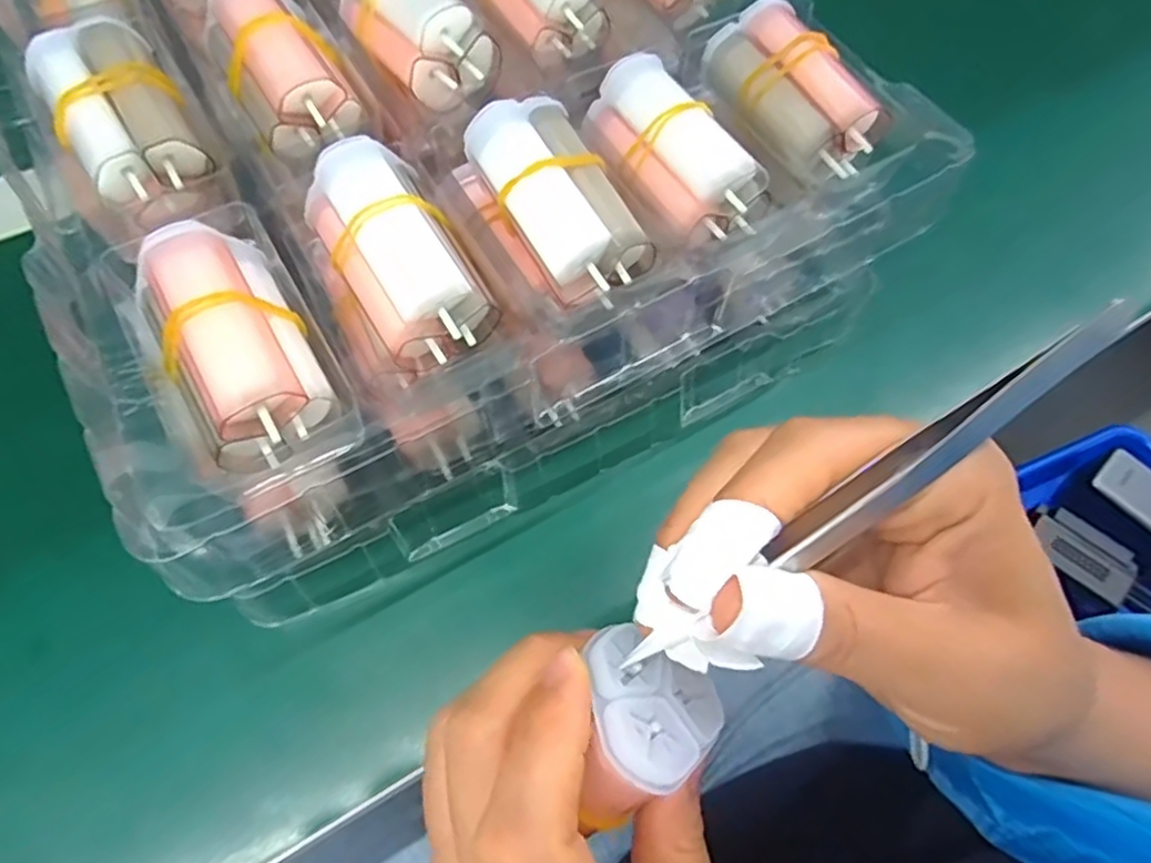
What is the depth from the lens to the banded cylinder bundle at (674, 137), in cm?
23.4
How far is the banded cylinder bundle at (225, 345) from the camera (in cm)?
19.1
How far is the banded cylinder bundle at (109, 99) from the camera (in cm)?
22.5
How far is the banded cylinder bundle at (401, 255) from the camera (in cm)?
21.0
